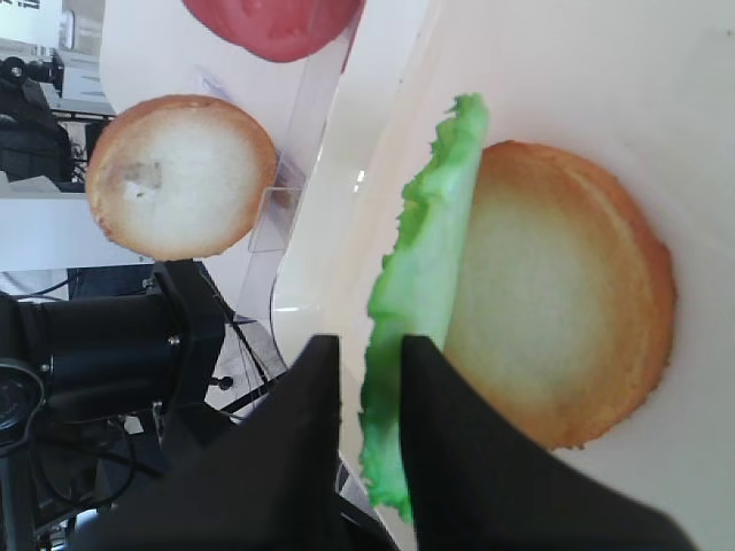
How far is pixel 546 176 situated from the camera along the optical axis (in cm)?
17.3

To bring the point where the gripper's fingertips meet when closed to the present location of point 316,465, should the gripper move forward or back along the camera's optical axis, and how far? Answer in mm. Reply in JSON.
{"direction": "back", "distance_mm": 37}

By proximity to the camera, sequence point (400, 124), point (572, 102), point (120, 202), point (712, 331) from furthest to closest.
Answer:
point (120, 202) → point (400, 124) → point (572, 102) → point (712, 331)

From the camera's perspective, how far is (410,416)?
0.339 feet

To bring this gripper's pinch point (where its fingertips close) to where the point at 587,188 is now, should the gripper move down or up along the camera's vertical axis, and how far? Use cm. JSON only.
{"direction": "up", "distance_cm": 4.5}

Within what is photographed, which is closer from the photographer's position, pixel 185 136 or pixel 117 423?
pixel 185 136

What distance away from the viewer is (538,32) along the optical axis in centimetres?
19.1

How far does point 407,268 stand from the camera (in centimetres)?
13.0

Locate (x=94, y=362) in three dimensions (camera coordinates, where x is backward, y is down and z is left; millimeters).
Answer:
(-411, 76, 201)

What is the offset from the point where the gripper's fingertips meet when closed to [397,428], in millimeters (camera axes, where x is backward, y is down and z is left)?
(-5, 14, -7)

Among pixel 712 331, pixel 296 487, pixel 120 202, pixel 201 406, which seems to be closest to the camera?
pixel 296 487

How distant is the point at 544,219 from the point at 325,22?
0.455 ft

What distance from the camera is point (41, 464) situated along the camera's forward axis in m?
0.448

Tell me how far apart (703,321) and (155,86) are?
46.1 centimetres

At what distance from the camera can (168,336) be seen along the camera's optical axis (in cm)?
43.8

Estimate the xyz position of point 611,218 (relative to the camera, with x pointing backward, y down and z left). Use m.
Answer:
(-0.158, -0.011, -0.067)

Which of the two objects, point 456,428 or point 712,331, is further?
point 712,331

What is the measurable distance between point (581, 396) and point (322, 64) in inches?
8.10

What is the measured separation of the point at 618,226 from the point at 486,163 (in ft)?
0.165

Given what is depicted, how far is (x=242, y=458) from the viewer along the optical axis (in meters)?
0.072

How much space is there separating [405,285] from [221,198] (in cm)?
20.1

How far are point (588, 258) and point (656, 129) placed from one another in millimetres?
42

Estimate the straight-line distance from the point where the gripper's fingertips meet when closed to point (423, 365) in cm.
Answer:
2.4

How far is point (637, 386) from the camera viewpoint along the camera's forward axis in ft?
0.506

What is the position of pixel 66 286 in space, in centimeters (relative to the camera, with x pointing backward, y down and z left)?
(-101.5, 5.2, 54.8)

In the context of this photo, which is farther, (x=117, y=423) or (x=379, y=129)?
(x=117, y=423)

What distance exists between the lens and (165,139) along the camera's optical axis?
0.892 ft
